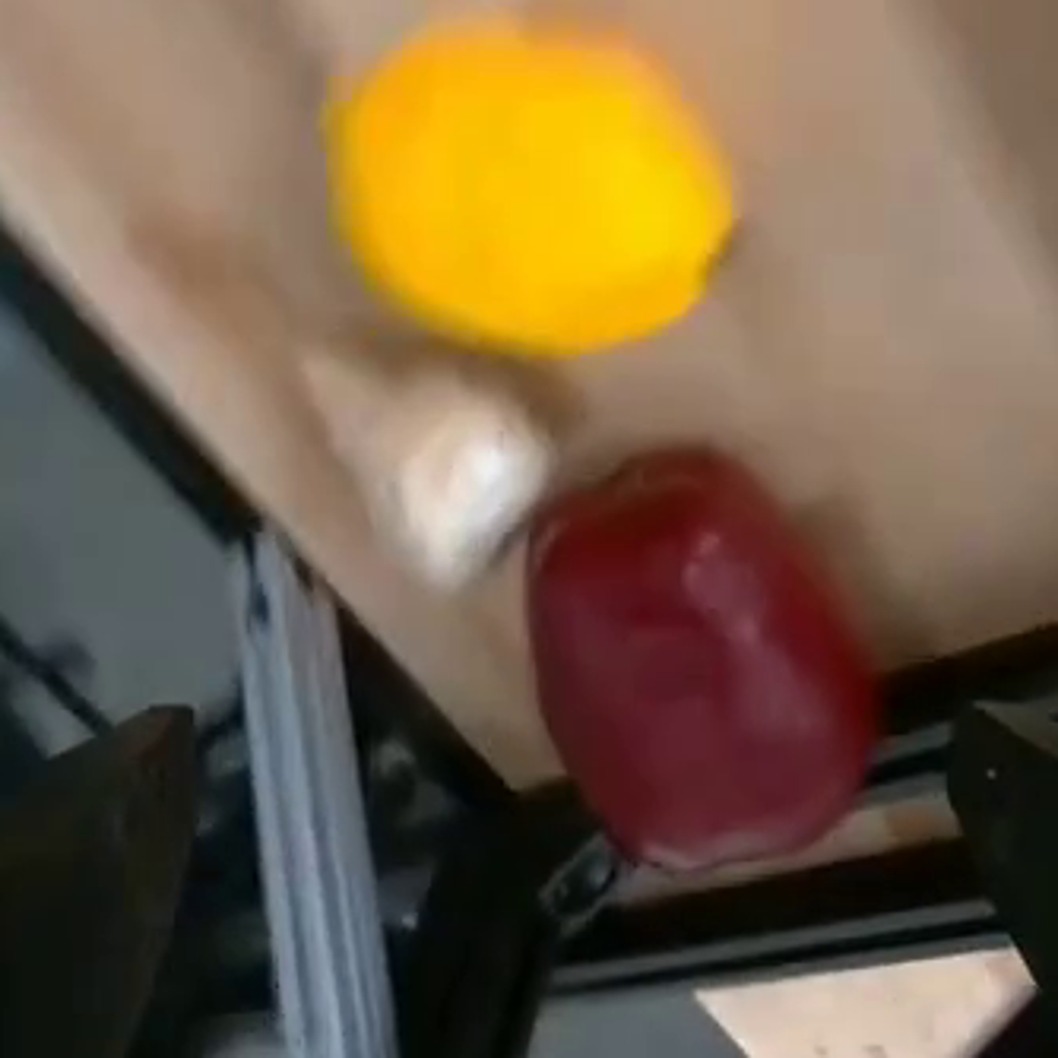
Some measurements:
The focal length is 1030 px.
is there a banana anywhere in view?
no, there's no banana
Determine whether the object @ column 701, row 663 is narrower than 3.1 centimeters. Write 1 for yes and 0 for no.
0
Any idea how far the object @ column 701, row 663 is from the white garlic bulb @ column 454, row 473, in centimeters? Digits only.
6.3
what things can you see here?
a round yellow fruit-like item, a small whitish garlic-like item, a shiny dark red item, a tan surface, a grey metal bar and dark gripper fingers.
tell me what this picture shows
a blurry close-up of yellow, whitish and dark red produce-like items near the corner of a tan surface, with dark gripper fingers at the lower edges.
